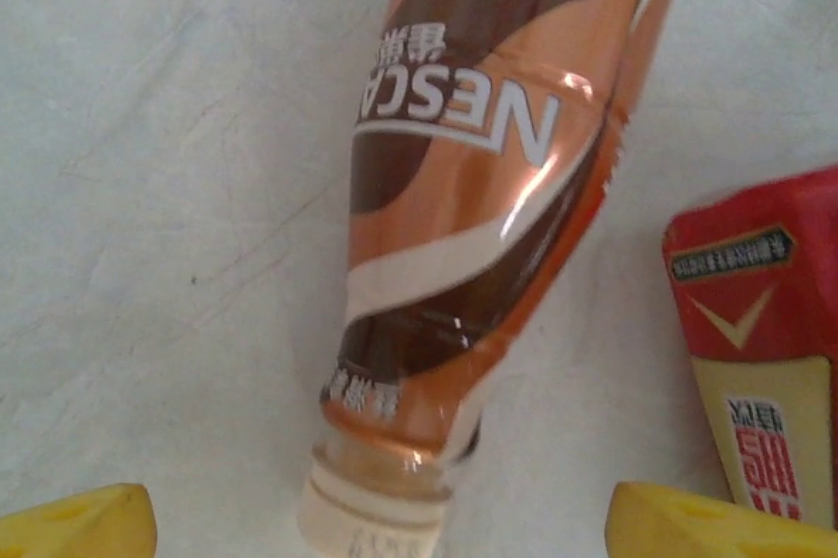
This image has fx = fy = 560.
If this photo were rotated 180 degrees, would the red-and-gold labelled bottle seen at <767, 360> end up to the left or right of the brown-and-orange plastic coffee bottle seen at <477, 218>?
left
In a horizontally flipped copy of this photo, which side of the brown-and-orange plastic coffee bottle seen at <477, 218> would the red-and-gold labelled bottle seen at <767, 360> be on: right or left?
left
